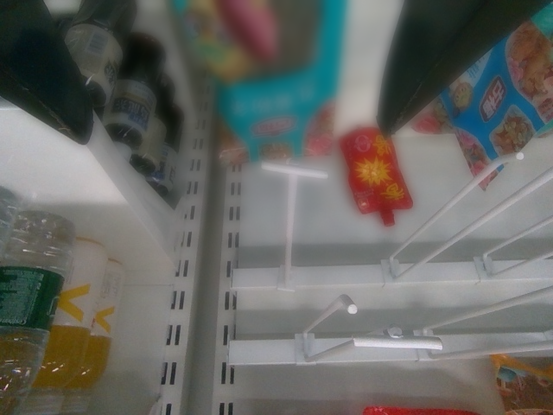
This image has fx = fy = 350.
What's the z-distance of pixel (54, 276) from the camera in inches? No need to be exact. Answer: 14 in
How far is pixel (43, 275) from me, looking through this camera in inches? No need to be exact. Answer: 13 in
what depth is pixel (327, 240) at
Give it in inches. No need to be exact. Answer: 21 in
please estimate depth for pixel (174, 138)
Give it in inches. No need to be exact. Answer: 24 in
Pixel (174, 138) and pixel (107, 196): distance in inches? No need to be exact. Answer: 11 in
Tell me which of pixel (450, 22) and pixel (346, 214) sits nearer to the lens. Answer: pixel (450, 22)
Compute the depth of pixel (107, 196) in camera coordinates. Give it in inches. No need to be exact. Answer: 13 in
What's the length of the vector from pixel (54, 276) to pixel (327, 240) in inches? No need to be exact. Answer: 14 in
